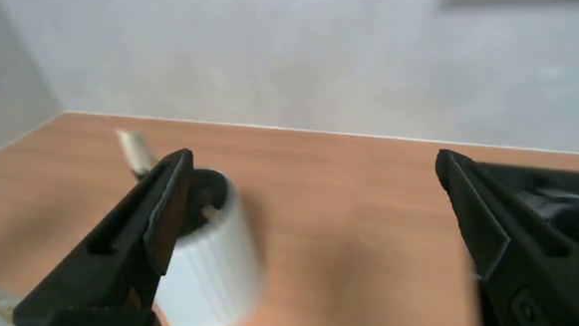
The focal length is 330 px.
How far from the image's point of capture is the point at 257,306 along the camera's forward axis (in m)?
0.50

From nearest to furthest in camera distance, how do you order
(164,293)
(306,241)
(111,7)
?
1. (164,293)
2. (306,241)
3. (111,7)

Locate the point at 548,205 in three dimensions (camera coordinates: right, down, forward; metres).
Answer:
(0.452, 0.075, 0.559)

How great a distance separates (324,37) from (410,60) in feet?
0.63

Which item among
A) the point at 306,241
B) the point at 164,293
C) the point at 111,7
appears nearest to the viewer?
the point at 164,293

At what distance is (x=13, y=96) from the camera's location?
3.362 feet

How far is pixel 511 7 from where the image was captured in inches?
23.21

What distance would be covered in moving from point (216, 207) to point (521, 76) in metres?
0.65

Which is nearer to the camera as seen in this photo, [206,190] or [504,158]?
[206,190]

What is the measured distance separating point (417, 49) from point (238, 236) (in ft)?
1.74

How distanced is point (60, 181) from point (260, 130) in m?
0.55

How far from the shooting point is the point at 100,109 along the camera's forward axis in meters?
1.09

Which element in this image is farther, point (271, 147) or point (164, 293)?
point (271, 147)

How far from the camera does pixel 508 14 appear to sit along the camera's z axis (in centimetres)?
59.7

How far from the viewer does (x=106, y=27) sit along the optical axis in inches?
35.01

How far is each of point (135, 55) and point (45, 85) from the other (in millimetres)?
436

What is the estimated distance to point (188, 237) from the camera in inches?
14.80

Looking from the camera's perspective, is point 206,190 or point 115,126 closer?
point 206,190

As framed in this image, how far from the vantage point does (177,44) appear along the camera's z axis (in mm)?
848

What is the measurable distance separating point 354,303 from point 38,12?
1.14 m

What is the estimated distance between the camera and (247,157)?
84.3 cm

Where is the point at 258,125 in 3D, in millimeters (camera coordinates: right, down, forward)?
(-88, -107, 924)

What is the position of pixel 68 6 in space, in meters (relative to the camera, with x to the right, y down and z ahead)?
(-0.606, -0.429, 0.893)
